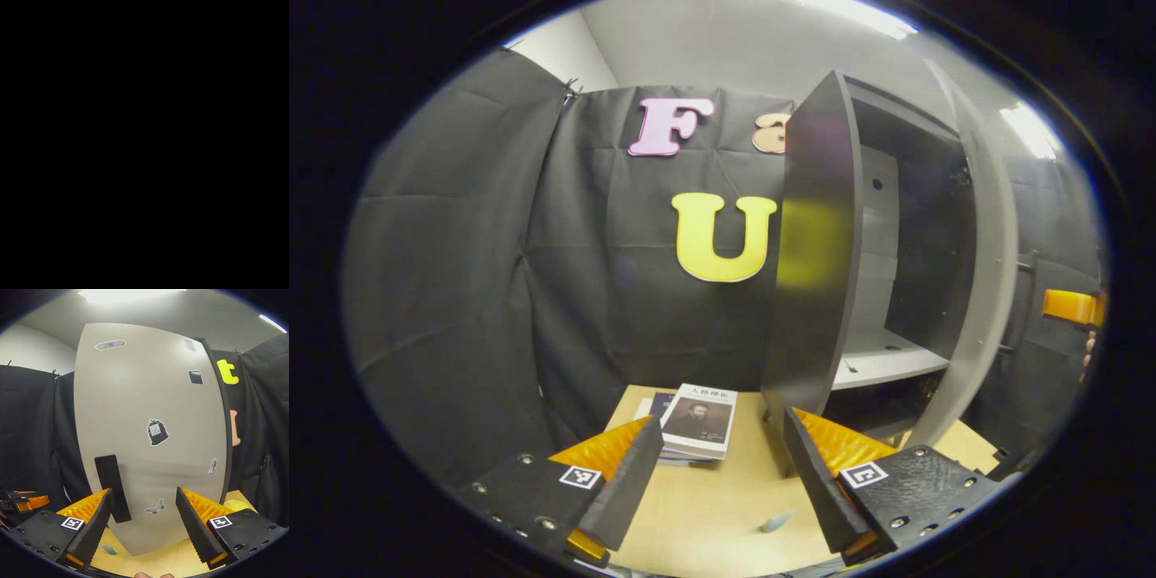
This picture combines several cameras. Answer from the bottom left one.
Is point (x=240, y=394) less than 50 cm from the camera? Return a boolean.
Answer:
False
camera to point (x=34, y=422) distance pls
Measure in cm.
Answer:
Point (x=34, y=422) sits about 65.4 cm away.
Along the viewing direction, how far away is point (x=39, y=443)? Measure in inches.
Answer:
26.5 in, roughly.
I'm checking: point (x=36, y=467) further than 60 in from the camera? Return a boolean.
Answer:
False
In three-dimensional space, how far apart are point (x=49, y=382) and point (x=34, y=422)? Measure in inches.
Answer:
Straight line: 17.2 in.
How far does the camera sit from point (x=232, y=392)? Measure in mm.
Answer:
727 mm or so.
